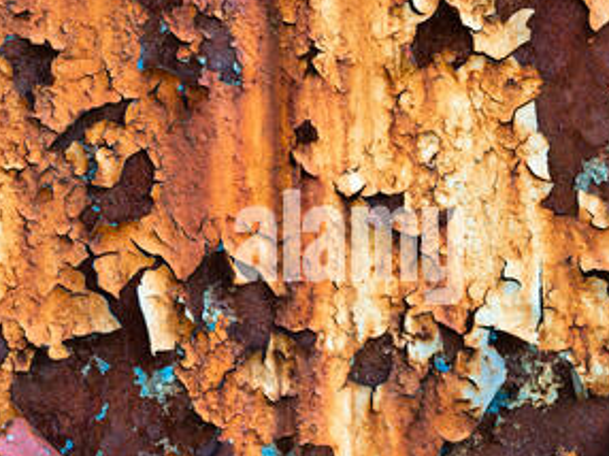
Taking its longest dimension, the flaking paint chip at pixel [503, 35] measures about 0.9 inches.
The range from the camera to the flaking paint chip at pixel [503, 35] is 14.2 inches.
